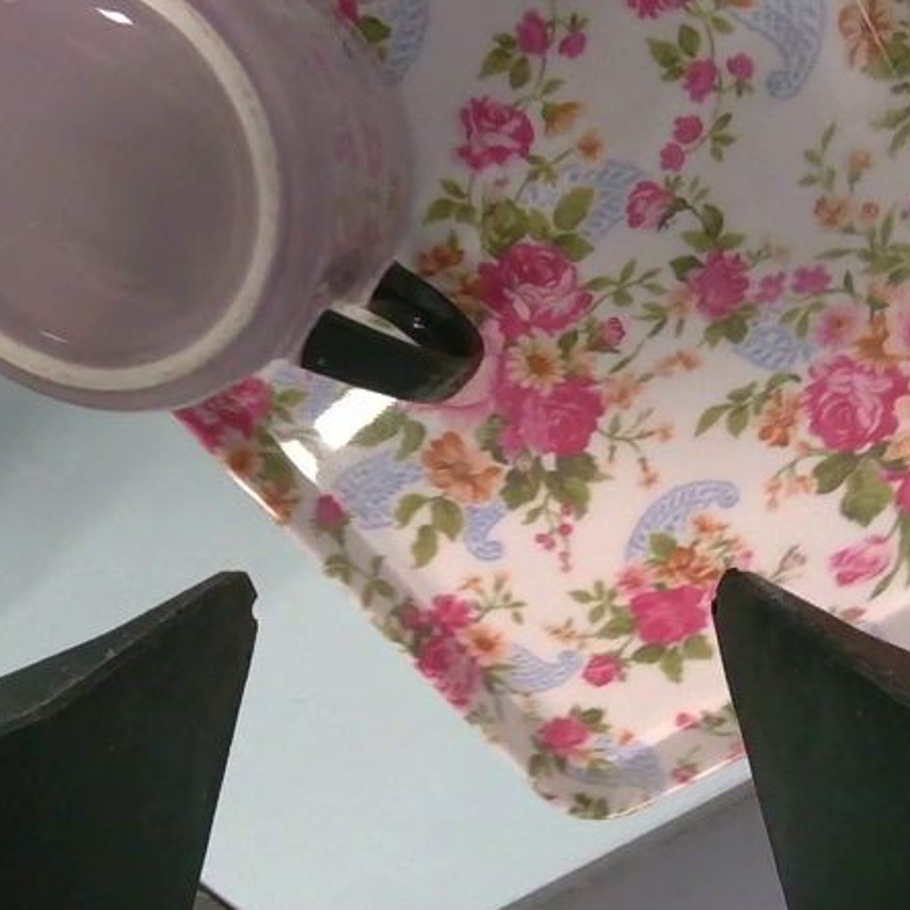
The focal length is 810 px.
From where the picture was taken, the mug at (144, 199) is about 13.3 cm away.
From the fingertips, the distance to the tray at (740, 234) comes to 13.0 cm.
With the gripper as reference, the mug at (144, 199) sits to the left.
